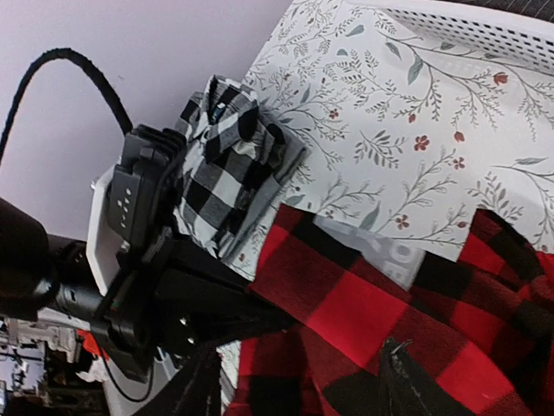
If this photo were rotated 90 degrees counterclockwise, would the white plastic basket at column 501, row 35 end up nearer the top or bottom?
[1] bottom
[2] top
[2] top

To get the white plastic basket at column 501, row 35 out of the picture by the longest sideways route, do I slide it right or left?
[1] left
[2] right
[1] left

Measuring sideways from the flannel at column 485, row 335, which edge of the frame, left or right, could a ruler reach in the shortest distance?
[1] left
[2] right
[2] right

